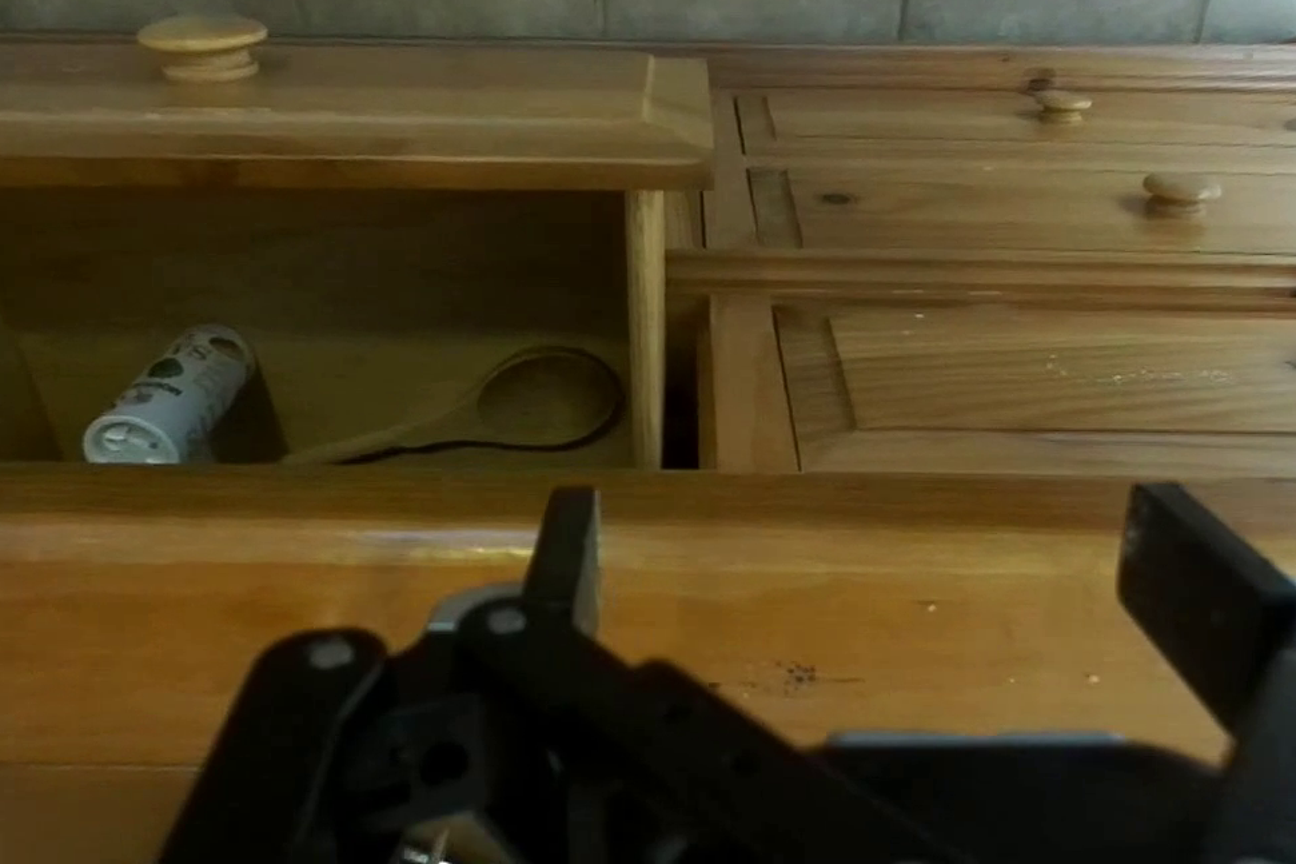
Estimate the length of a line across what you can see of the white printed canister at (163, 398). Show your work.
Actual size ≈ 4.4 cm
Edge pixels: (139, 374), (208, 444)
Size in the image = √((208 - 139)² + (444 - 374)²) = 98 px
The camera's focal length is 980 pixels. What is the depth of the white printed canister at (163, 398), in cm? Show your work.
Depth = focal length × actual size / size in the image = 980 × 4.4 / 98 = 44.0 cm
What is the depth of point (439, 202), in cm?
46.2
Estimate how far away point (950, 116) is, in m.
0.825
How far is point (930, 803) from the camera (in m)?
0.088
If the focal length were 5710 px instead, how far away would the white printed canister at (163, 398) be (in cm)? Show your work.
Depth = focal length × actual size / size in the image = 5710 × 4.4 / 98 = 256.4 cm
